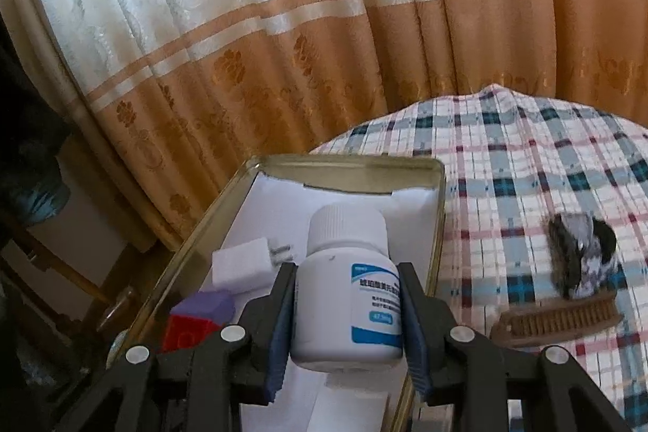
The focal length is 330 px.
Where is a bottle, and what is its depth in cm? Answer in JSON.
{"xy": [347, 321], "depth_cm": 8.5}
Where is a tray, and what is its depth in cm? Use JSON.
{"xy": [339, 173], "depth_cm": 30.7}
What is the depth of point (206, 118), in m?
0.736
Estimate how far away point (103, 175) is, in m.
0.969
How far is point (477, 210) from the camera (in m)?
0.268
